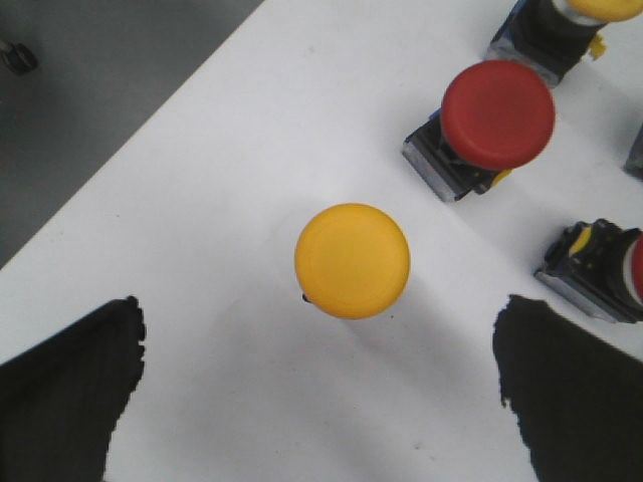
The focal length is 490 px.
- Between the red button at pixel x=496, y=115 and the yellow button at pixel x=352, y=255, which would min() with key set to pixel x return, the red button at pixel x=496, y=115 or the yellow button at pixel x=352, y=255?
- the yellow button
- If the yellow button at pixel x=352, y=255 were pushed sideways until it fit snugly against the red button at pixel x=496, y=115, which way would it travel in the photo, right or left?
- right
